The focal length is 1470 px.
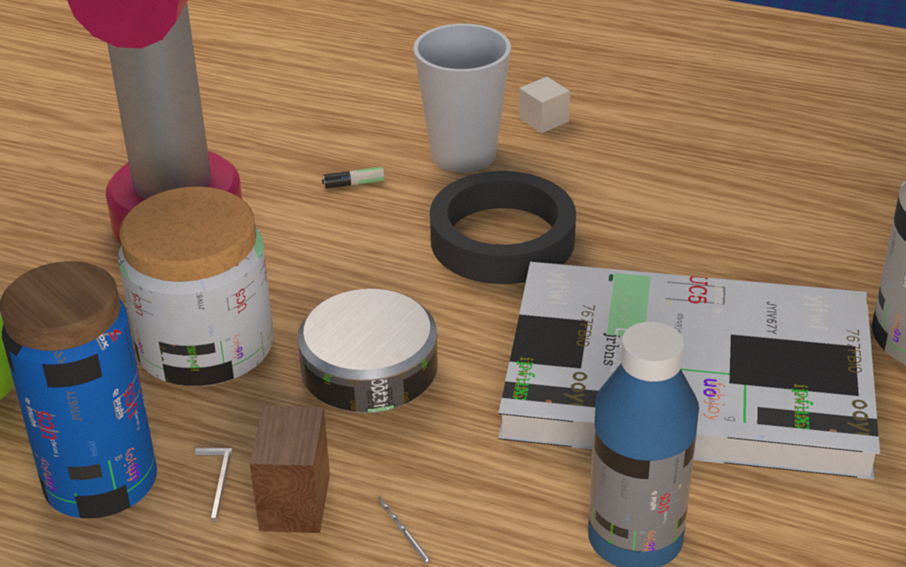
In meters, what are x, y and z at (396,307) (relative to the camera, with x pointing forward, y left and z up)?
(0.912, 0.035, -0.015)

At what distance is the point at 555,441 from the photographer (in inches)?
34.02

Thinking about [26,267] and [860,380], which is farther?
[26,267]

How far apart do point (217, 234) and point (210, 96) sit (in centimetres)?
34.2

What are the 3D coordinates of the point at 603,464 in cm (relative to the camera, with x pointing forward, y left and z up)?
(75.6, -7.7, -9.3)

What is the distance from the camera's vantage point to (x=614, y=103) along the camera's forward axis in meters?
1.17

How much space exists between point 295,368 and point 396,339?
7.5cm

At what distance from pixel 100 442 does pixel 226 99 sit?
0.46 m

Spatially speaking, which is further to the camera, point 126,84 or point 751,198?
point 751,198

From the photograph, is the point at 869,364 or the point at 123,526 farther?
the point at 869,364

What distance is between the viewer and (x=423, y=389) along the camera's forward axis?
894 millimetres

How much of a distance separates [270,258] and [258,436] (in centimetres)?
23.6

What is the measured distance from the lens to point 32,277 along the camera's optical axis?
77.0 centimetres

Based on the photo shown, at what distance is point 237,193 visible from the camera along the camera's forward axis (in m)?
1.02

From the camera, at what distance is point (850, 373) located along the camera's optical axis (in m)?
0.88

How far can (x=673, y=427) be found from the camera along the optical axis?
73.0 centimetres

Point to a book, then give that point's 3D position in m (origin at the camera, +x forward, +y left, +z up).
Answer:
[737,361], at (0.888, -0.172, -0.047)

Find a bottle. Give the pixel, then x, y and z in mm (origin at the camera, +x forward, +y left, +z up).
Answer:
(643, 451), at (734, -95, -84)

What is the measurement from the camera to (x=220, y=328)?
879 mm
